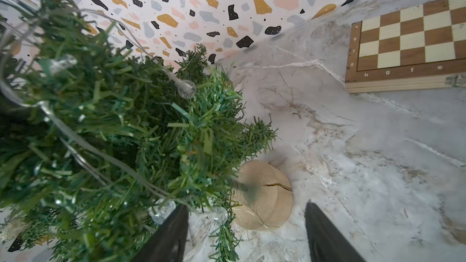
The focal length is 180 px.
How much should the hand move in the plane perpendicular to the gripper's axis to point right at the wooden chessboard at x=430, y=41?
Slide 24.2 centimetres to the right and 5.3 centimetres up.

Forward gap along the tool axis between gripper tips and the wooden chessboard?
Approximately 19.5 centimetres.

